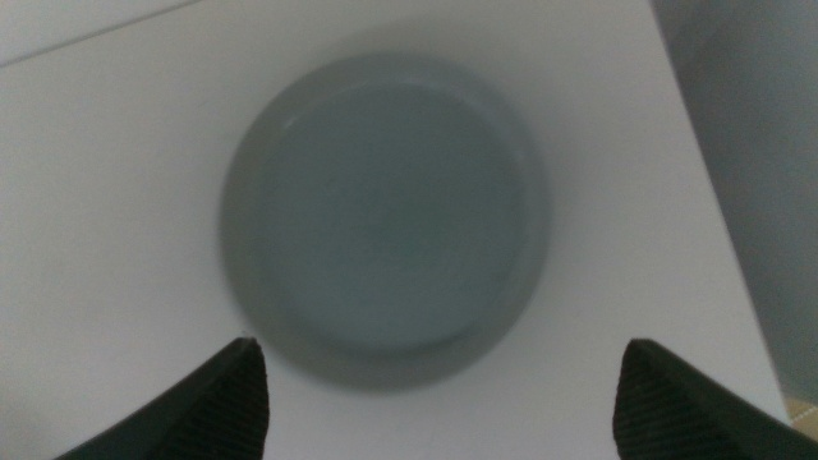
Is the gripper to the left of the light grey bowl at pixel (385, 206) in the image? No
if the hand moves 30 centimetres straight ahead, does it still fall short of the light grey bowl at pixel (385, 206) No
